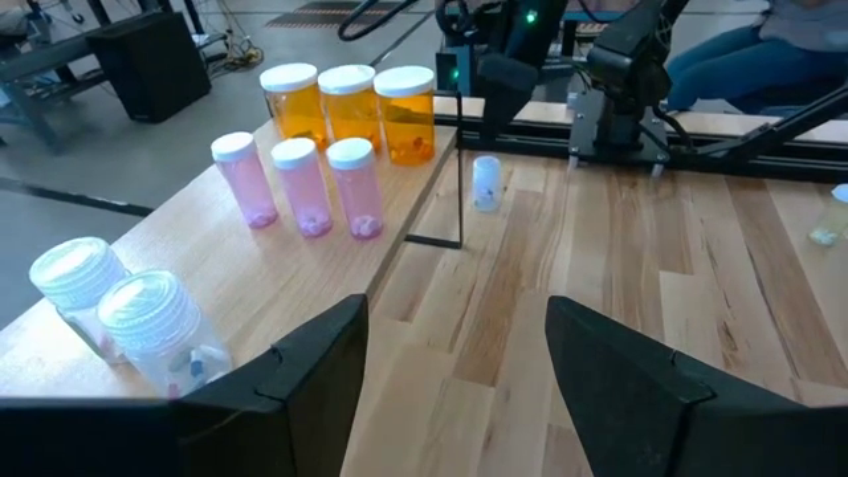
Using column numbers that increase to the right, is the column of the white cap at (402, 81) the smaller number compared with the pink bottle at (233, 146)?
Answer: No.
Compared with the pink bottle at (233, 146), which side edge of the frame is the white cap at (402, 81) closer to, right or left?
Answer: Right.
